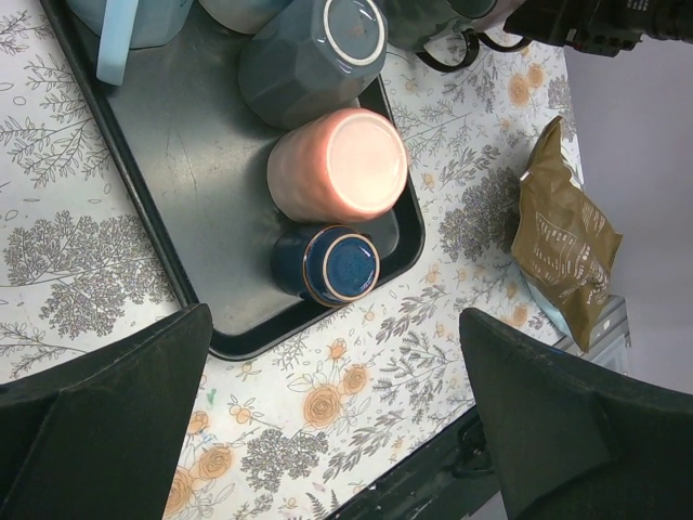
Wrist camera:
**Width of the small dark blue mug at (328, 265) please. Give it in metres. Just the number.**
0.060

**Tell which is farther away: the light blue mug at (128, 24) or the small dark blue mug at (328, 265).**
small dark blue mug

